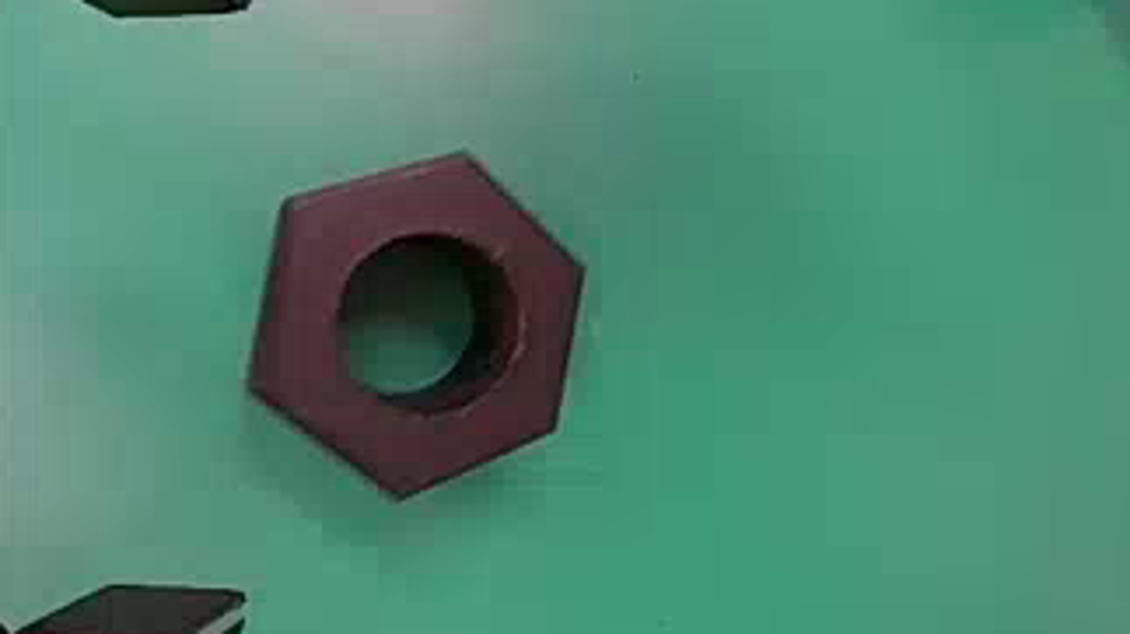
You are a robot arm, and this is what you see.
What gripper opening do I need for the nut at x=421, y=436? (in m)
roughly 0.083 m
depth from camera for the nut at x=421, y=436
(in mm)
It's about 209 mm away.
